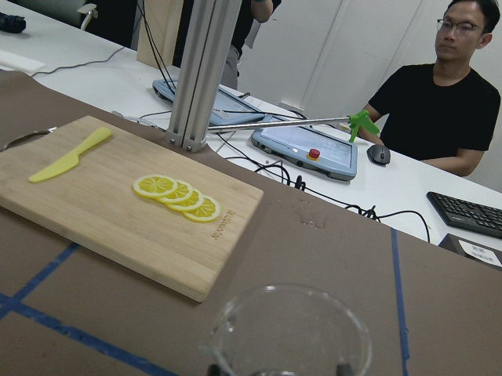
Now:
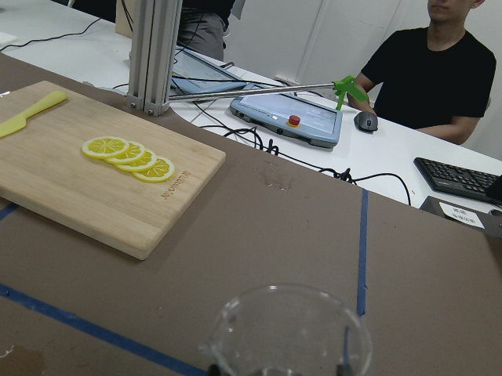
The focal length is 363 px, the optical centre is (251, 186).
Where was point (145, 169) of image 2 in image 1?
[194, 209]
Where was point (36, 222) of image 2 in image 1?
[98, 263]
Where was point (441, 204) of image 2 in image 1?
[460, 241]
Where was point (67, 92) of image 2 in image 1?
[111, 128]
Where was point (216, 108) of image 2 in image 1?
[238, 139]
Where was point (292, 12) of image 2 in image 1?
[300, 42]
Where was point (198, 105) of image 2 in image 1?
[220, 136]
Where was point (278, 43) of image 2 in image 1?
[285, 70]
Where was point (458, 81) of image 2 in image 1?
[464, 116]
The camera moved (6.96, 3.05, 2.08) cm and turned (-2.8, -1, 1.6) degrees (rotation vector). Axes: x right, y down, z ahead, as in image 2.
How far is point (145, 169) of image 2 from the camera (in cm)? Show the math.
Same point in image 1: (194, 209)
Lens distortion: small
With the camera's turn undone = (194, 209) rotated by (2.8, 1, -1.6) degrees = (201, 193)
Shift in x = 201 - 145 = 56 px
Pixels from centre = 201 - 251 = -50 px
Depth = (focal length * move right - pixels from centre * move ahead) / shift = (363 * 6.96 - (-50) * 2.08) / 56 = (2526.48 - (-104)) / 56 = 2630.48 / 56 = 47.0 cm
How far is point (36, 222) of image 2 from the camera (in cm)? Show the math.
Same point in image 1: (98, 263)
Lens distortion: small
With the camera's turn undone = (98, 263) rotated by (2.8, 1, -1.6) degrees = (109, 248)
Shift in x = 109 - 36 = 73 px
Pixels from centre = 109 - 251 = -142 px
Depth = (focal length * move right - pixels from centre * move ahead) / shift = (363 * 6.96 - (-142) * 2.08) / 73 = (2526.48 - (-295.36)) / 73 = 2821.84 / 73 = 38.7 cm
